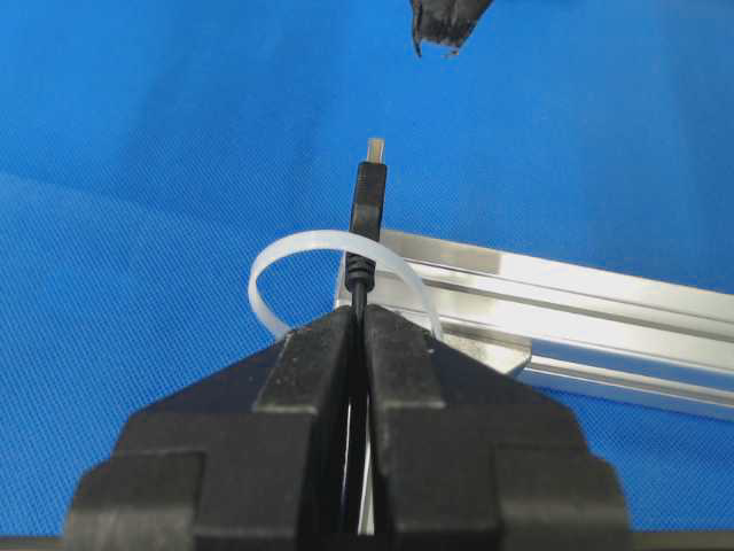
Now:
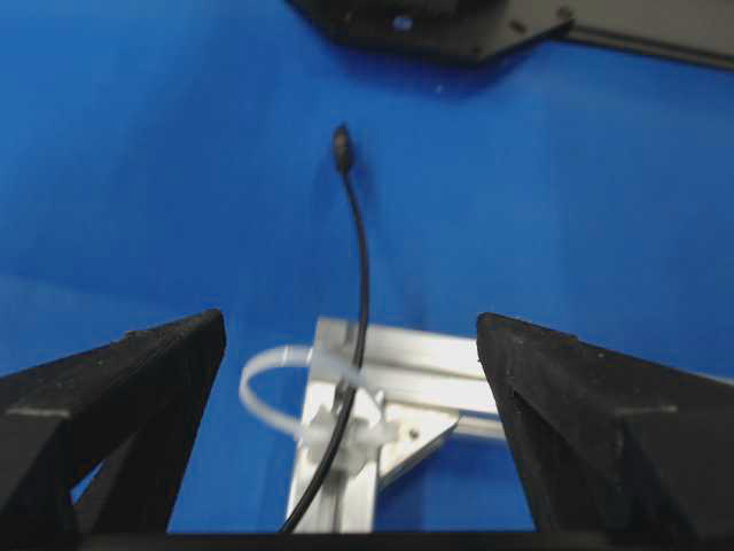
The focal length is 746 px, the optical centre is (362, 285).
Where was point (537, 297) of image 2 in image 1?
[617, 218]
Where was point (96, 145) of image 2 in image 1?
[80, 15]
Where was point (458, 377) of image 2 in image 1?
[529, 301]
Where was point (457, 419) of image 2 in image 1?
[527, 355]
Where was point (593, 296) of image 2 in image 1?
[685, 220]
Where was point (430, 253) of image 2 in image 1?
[486, 159]
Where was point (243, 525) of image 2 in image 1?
hidden
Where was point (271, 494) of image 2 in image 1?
hidden
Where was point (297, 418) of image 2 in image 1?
hidden
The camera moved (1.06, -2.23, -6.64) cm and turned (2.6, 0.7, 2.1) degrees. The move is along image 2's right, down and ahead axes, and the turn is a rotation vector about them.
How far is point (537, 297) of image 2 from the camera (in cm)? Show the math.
In image 1: (617, 218)
Lens distortion: small
Corrected for the turn = (617, 218) rotated by (-2.6, -0.7, -2.1) degrees = (604, 243)
Disparity in x = 604 - 537 = 67 px
Pixels from centre = 604 - 362 = 242 px
Depth = (focal length × move right - pixels from centre × move ahead) / disparity = (746 × 1.06 - 242 × (-6.64)) / 67 = (790.76 - (-1606.88)) / 67 = 2397.64 / 67 = 35.8 cm
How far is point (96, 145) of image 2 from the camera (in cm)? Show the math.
In image 1: (80, 15)
Lens distortion: small
Corrected for the turn = (80, 15) rotated by (-2.6, -0.7, -2.1) degrees = (65, 62)
Disparity in y = 62 - 145 = -83 px
Pixels from centre = 62 - 285 = -223 px
Depth = (focal length × move down - pixels from centre × move ahead) / disparity = (746 × (-2.23) - (-223) × (-6.64)) / (-83) = (-1663.58 - 1480.72) / (-83) = -3144.3 / (-83) = 37.9 cm
